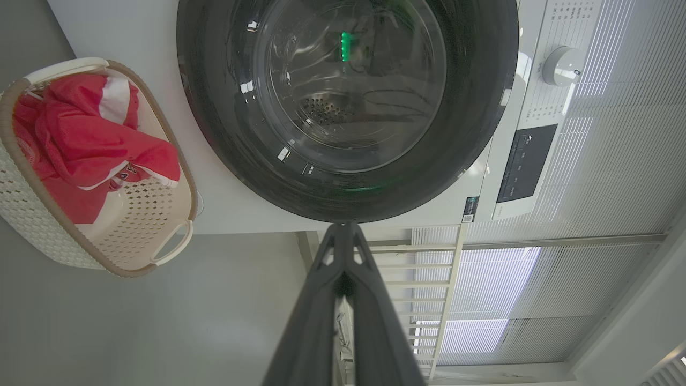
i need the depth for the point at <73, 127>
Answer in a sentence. I'd estimate 317 millimeters.
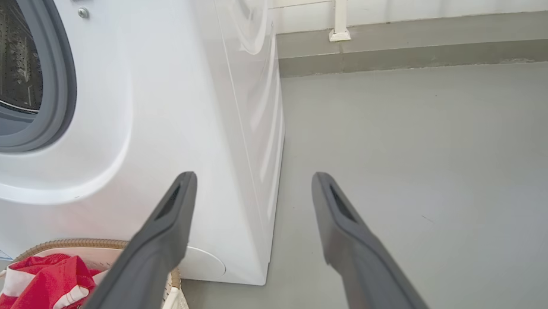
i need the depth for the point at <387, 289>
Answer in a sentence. I'd estimate 66 millimeters.
